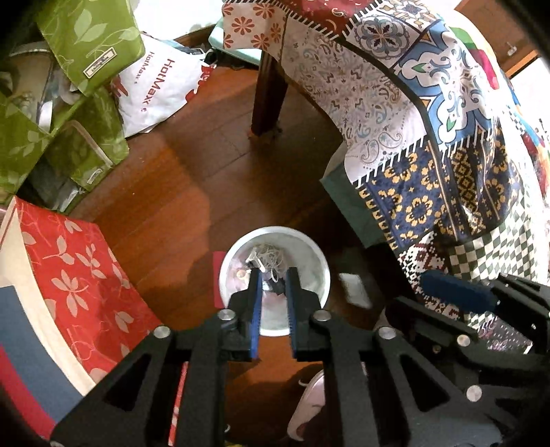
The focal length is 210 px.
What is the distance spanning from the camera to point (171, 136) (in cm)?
54.0

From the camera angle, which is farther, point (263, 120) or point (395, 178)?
point (263, 120)

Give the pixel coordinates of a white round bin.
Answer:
(229, 261)

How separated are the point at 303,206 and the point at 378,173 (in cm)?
38.2

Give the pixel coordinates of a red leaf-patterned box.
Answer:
[79, 275]

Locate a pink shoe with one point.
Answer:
(309,406)

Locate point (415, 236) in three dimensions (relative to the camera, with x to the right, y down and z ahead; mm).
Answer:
(182, 19, 231)

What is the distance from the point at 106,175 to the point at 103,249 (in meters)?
0.237

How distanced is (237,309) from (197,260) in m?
0.456

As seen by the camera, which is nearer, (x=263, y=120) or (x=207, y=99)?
(x=263, y=120)

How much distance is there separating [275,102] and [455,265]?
485mm

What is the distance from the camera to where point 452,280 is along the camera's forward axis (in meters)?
0.092

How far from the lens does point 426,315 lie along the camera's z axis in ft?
0.237

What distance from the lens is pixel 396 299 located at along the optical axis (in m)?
0.090

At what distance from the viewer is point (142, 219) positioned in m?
0.488

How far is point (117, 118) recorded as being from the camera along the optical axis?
42.1cm

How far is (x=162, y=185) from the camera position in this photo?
51.4 centimetres

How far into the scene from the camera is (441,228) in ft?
0.697

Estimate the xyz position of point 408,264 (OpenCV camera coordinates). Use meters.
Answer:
(0.186, 0.060, 0.249)

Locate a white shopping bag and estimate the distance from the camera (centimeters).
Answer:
(158,93), 44.8 centimeters
